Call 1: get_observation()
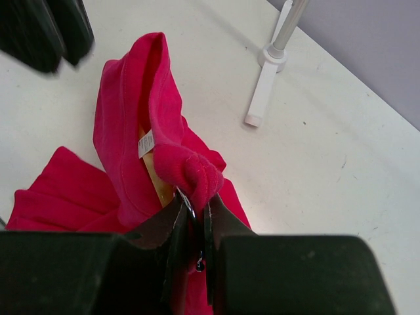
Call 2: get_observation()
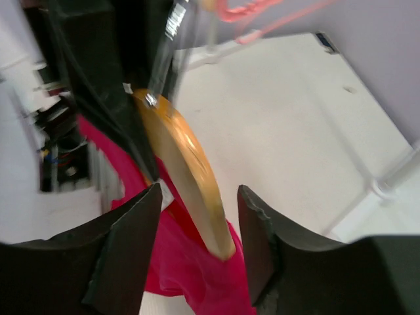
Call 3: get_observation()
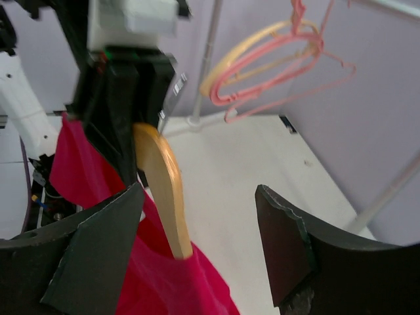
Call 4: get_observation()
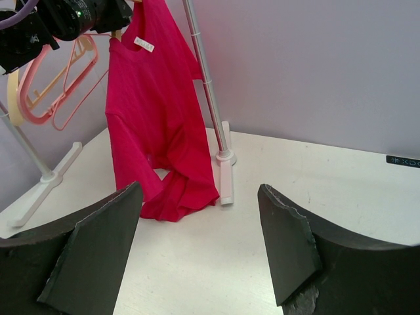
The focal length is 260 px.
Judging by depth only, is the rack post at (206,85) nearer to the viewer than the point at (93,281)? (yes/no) No.
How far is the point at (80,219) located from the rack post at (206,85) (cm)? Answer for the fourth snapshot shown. About 55.8 cm.
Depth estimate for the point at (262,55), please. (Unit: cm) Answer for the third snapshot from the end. About 78.2 cm.
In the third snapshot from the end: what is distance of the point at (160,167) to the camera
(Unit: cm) About 17.8 cm.
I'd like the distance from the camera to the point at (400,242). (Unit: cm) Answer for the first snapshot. About 46.8 cm.
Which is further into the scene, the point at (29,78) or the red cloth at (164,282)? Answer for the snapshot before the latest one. The point at (29,78).
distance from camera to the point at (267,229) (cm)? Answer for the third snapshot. About 12.5 cm.
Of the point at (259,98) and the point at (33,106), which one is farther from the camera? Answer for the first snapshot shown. The point at (259,98).
